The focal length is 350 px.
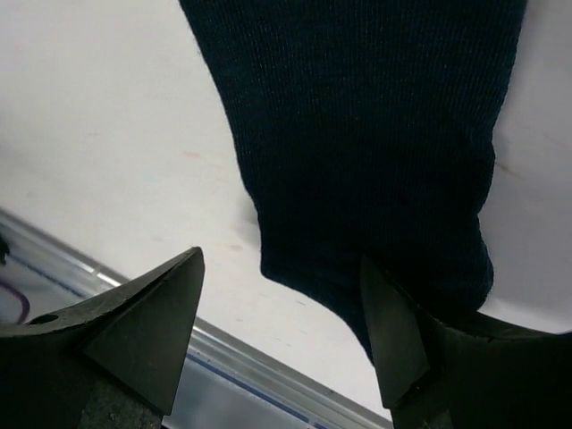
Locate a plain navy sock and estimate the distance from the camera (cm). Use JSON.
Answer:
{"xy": [366, 134], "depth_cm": 10.9}

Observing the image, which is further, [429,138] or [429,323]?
[429,138]

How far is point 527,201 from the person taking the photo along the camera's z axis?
107 mm

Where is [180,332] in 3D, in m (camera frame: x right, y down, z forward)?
(-0.038, 0.041, 0.119)

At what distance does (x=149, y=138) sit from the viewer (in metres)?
0.15

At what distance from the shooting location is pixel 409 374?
0.09 metres

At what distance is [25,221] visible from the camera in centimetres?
27.4

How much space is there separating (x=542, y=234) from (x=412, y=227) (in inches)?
1.58

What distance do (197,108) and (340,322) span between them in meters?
0.13

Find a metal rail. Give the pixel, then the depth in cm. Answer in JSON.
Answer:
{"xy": [268, 380], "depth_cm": 29.1}

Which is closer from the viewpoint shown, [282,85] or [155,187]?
[282,85]

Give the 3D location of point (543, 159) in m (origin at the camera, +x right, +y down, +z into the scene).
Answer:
(0.070, -0.015, 0.097)

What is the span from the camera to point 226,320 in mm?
251

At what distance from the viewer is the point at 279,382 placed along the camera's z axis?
28.6 cm

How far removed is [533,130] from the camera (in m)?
0.09

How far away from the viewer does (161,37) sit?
0.12m

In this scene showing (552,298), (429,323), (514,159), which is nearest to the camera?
(429,323)

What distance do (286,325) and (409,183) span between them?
0.464 ft

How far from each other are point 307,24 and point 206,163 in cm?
7.5
